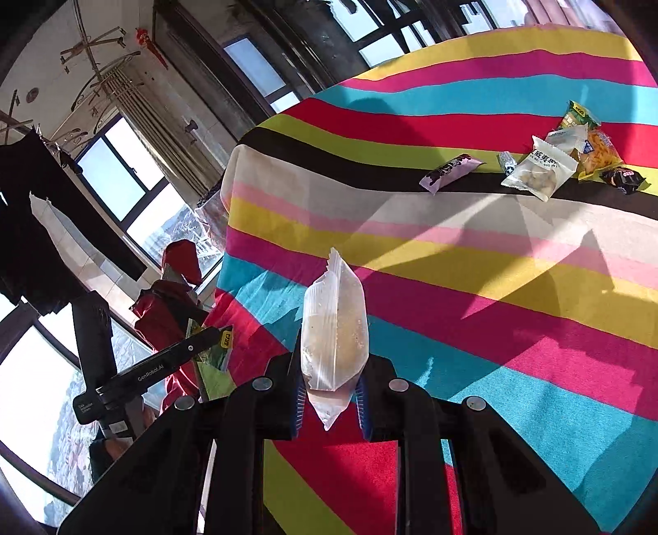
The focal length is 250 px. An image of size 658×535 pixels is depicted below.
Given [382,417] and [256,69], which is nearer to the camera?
[382,417]

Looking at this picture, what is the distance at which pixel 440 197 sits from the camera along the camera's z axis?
26.0 cm

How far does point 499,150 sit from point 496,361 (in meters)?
0.264

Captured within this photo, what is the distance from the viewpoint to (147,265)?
2077 mm

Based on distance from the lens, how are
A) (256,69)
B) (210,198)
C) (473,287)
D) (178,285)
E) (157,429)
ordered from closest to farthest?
(157,429) < (473,287) < (178,285) < (210,198) < (256,69)

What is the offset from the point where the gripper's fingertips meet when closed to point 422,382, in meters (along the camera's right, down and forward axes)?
(0.056, 0.031, 0.011)

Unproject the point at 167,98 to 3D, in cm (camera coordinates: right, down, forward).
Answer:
(-147.6, -158.6, 151.6)

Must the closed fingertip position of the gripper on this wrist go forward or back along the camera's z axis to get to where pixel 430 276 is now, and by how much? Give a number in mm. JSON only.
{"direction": "forward", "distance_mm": 65}

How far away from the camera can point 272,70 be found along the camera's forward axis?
2126 millimetres

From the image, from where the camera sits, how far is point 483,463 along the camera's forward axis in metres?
0.043

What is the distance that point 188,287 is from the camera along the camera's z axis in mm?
1010

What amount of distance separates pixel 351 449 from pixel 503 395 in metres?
0.098

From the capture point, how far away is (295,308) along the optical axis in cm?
26.7

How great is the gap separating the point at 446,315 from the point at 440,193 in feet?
0.540

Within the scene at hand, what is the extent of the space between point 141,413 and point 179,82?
6.981ft

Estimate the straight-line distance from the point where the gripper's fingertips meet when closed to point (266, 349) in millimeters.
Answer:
141

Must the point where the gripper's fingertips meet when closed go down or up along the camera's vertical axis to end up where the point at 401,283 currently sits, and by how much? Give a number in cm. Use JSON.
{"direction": "up", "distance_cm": 2.8}

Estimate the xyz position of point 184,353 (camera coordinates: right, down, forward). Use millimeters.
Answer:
(-133, 73, 194)

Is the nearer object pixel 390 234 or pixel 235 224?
pixel 390 234

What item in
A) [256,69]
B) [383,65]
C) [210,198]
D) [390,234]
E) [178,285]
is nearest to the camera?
[390,234]

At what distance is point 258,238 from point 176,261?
0.946 metres

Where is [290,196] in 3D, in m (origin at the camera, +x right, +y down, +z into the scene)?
(-0.061, -0.117, 0.370)

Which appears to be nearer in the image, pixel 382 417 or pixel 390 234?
pixel 382 417

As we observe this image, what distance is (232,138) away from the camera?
5.339ft

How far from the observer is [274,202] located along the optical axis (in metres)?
0.369

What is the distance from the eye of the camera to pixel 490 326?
0.449 ft

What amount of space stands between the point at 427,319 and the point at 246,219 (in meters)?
0.300
